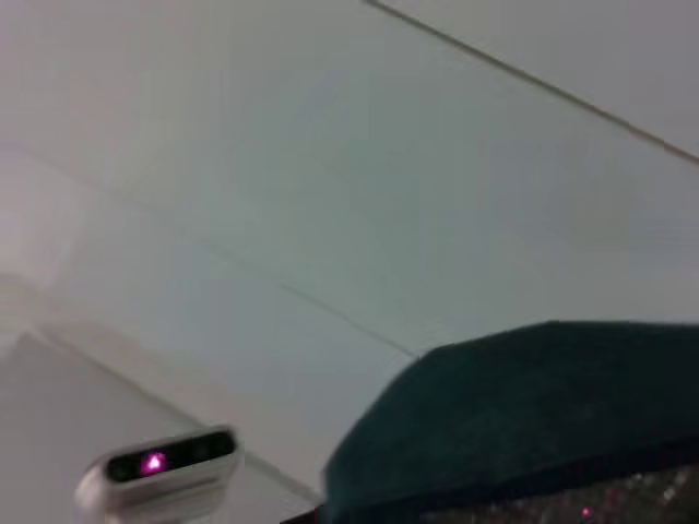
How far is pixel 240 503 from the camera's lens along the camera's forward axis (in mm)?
1357

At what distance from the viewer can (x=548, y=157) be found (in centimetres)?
41.4

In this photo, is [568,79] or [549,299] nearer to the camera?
[568,79]

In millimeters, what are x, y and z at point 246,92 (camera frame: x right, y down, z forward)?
(-83, -129, 495)

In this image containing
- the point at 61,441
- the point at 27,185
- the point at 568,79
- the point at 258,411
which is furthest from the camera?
the point at 61,441

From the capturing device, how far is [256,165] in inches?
22.08

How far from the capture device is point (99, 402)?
1411 millimetres

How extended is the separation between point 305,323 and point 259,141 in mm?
279

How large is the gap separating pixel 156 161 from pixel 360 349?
0.297 meters

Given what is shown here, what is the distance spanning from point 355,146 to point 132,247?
42.6 cm

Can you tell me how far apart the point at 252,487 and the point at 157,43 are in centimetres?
107.8

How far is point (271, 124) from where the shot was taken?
1.675ft

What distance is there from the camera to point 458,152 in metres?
0.444

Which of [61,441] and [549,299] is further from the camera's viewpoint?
[61,441]

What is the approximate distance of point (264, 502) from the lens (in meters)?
1.363

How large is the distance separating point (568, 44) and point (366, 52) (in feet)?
0.408

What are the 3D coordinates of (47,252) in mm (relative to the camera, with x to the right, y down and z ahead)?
(-446, -17, 960)

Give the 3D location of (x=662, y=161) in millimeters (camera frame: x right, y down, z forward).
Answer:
(174, -59, 380)

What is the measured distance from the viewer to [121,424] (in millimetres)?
1397

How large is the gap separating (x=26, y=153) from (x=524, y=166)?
57.0cm

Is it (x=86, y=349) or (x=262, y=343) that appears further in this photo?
(x=86, y=349)

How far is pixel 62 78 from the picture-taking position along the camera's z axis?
59.2 centimetres

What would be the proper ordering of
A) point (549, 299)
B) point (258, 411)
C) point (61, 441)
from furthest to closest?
point (61, 441), point (258, 411), point (549, 299)
